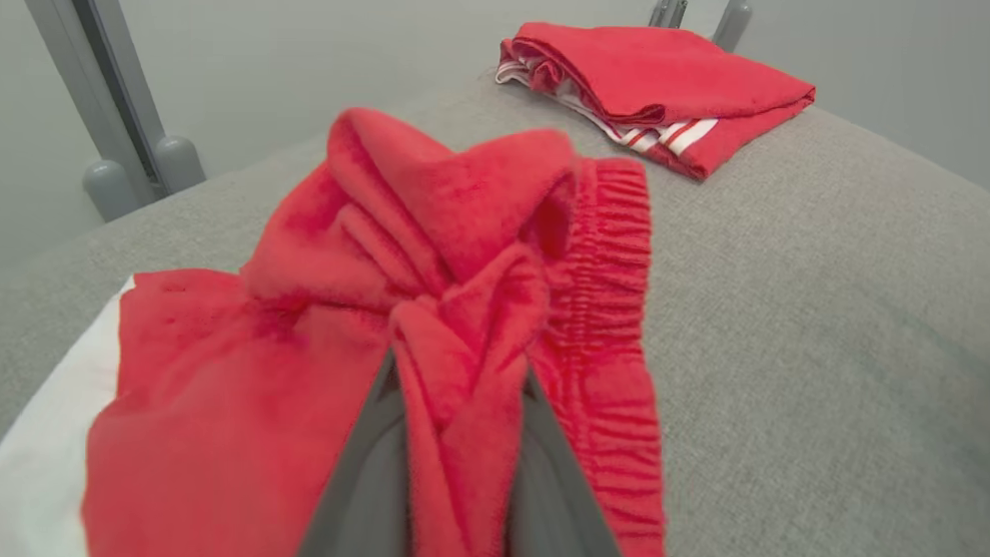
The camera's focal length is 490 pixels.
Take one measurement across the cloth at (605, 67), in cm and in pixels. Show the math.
Actual span: about 18.2 cm
Edges: (519, 30), (759, 134)
Span in the image = sqrt((759 - 519)^2 + (134 - 30)^2) = 262 px
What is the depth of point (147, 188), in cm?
50.4
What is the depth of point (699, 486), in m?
0.164
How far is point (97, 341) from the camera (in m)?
0.176
